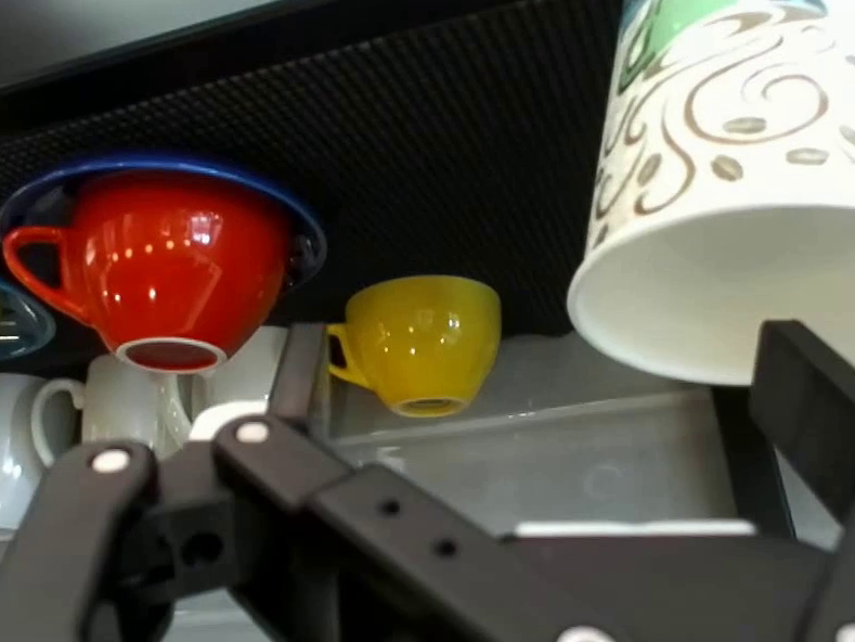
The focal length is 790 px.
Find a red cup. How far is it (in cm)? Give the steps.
Pixel: (175, 262)
Opposite edges: (84, 196), (258, 328)
Size in pixels = √((258 − 84)² + (328 − 196)²) = 218 px
True size ≈ 8.5 cm
Distance from the camera = focal length × true size ÷ size in pixels = 790 × 8.5 ÷ 218 = 30.8 cm
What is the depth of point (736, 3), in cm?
18.7
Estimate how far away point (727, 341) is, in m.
0.207
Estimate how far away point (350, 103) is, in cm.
28.9
